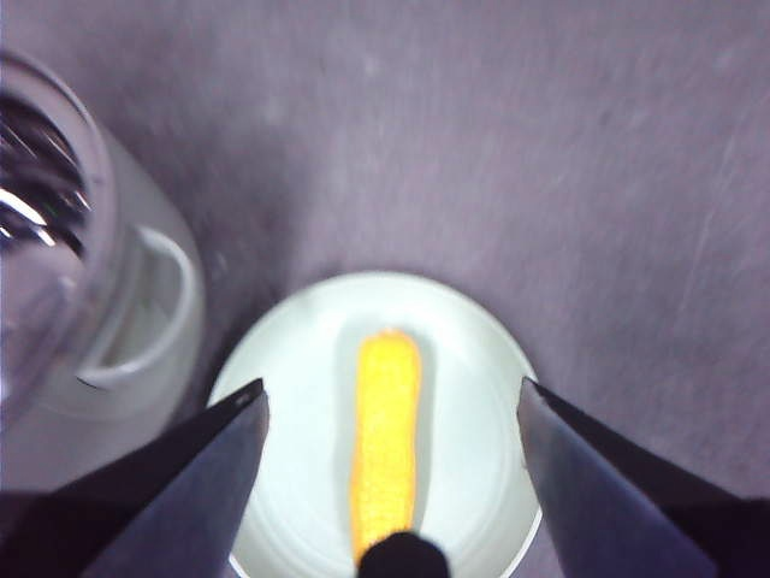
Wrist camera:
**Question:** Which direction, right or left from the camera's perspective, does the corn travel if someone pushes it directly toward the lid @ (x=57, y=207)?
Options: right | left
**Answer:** left

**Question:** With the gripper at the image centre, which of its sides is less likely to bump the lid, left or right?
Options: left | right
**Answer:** right

